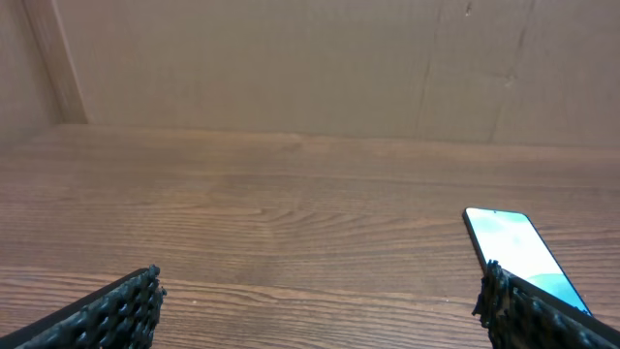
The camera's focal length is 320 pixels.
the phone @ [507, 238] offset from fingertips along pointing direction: 22 cm
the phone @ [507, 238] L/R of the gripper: Right
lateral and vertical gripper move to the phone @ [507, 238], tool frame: 22 cm right and 15 cm down
